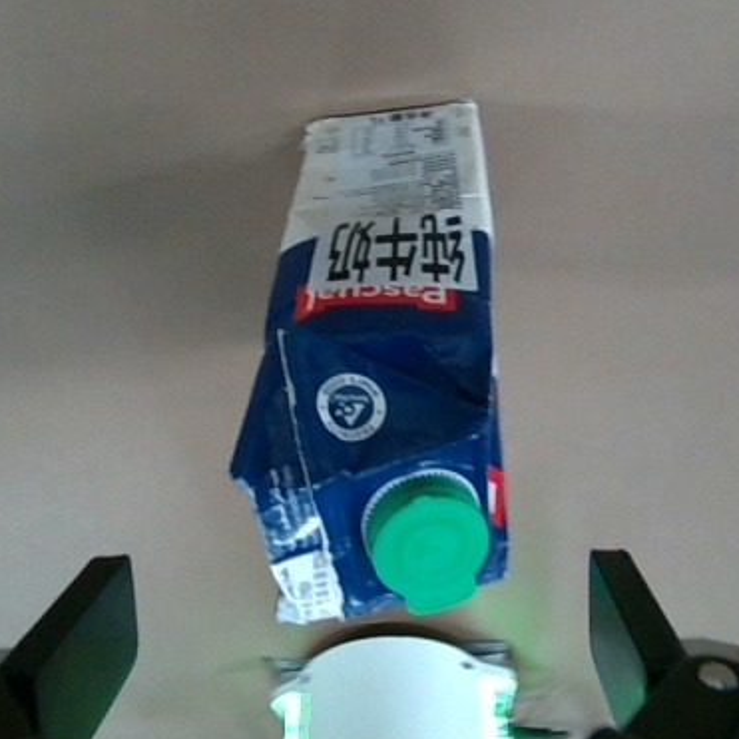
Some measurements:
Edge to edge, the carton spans 6.2 cm.
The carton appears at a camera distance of 20.1 cm.
